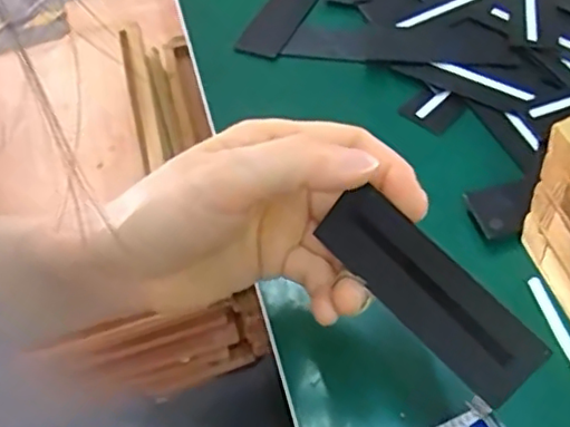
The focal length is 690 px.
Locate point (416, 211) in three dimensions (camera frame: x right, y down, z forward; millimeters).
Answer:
(48, -1, 245)

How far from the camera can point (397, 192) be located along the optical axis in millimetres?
247

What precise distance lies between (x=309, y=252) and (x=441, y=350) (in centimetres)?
7.2

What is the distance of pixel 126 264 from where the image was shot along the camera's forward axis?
253 millimetres

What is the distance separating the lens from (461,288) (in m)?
0.235

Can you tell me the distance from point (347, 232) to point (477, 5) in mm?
263

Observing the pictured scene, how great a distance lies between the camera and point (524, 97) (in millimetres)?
395

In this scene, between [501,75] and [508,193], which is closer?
[508,193]

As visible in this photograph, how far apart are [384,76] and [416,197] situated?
190 mm

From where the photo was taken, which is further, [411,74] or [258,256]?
[411,74]

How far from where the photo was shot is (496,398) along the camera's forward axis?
0.229 metres

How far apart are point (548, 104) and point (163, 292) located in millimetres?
245

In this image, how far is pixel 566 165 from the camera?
0.267 metres

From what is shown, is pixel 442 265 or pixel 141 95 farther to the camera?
pixel 141 95

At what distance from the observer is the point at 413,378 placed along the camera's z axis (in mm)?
290

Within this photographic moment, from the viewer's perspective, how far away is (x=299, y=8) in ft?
1.549

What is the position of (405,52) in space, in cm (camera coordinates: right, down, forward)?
(7.4, -9.9, 42.1)

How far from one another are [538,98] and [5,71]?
91.6 centimetres

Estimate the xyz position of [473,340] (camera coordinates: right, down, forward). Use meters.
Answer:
(0.065, 0.044, 0.233)

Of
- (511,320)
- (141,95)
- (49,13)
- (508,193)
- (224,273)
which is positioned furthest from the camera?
(49,13)

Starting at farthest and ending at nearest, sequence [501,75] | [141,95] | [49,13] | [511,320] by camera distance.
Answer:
[49,13]
[141,95]
[501,75]
[511,320]

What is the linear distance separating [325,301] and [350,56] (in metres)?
0.219

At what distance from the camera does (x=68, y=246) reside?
0.855 ft
